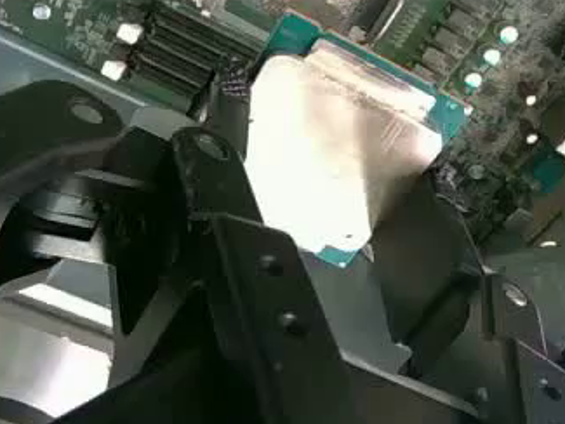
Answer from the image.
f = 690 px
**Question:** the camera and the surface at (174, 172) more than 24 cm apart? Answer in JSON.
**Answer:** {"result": false}

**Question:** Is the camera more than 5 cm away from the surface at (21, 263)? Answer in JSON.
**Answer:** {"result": true}

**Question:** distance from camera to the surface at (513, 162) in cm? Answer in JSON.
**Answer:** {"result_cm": 35.7}

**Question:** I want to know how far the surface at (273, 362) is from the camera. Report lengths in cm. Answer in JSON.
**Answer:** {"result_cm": 7.1}

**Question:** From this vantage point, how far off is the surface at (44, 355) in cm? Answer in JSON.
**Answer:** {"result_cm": 39.3}

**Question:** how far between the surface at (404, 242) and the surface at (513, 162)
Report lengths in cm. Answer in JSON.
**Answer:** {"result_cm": 23.7}

